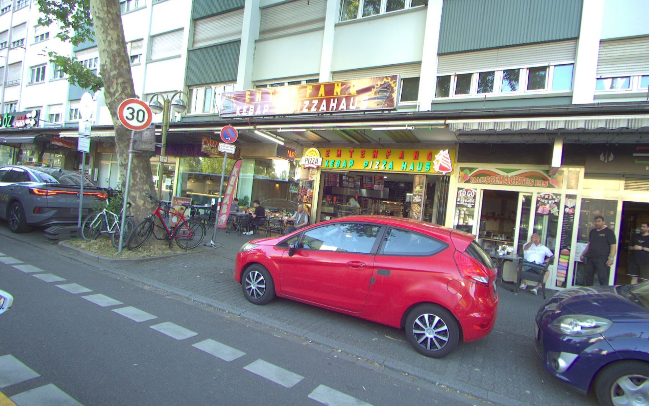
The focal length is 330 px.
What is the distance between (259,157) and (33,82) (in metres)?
22.2

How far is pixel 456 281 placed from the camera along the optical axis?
3668 millimetres

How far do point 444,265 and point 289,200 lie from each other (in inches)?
474

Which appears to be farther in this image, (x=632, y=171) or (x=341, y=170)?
(x=341, y=170)

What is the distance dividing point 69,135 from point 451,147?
16.8 m

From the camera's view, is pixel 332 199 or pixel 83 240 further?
pixel 332 199

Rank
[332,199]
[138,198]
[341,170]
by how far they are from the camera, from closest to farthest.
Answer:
[138,198] → [341,170] → [332,199]

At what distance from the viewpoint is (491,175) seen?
8.69m

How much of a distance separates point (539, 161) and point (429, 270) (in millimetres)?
6238

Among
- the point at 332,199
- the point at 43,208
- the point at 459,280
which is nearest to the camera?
the point at 459,280

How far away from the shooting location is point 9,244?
22.8 ft

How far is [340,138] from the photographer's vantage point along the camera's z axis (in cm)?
1036

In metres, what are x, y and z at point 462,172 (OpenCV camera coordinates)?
(3.71, -1.05, 9.07)

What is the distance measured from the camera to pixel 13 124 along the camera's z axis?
19356mm

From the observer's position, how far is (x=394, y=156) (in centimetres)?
994

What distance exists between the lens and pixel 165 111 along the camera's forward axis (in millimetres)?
10212

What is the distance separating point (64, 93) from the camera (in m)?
19.9

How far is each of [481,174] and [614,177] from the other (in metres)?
2.92

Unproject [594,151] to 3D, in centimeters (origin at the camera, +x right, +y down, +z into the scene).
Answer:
(616, -133, 765)

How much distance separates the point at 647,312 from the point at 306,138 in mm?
9514

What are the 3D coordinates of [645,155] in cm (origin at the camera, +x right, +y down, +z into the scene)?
(692, -118, 723)

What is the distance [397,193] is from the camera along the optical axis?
1601 cm

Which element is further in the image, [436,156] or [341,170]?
[341,170]
